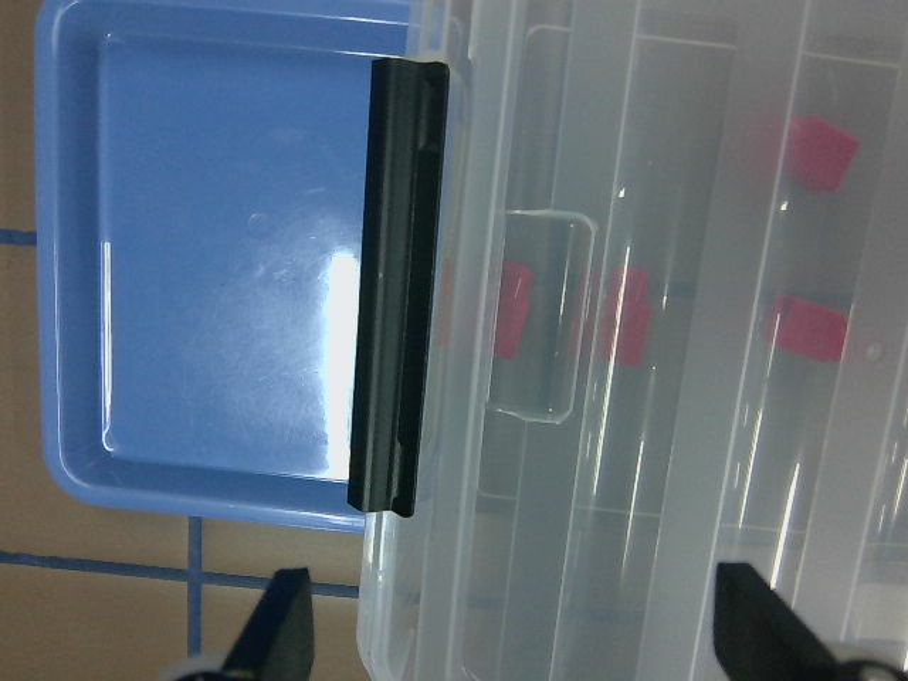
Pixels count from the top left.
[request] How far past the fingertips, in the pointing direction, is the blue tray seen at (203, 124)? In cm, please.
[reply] ~27.5 cm
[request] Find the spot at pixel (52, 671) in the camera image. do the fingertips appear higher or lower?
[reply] Higher
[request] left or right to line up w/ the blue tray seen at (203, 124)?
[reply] Left
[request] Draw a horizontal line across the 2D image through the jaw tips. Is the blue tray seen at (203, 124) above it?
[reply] Yes
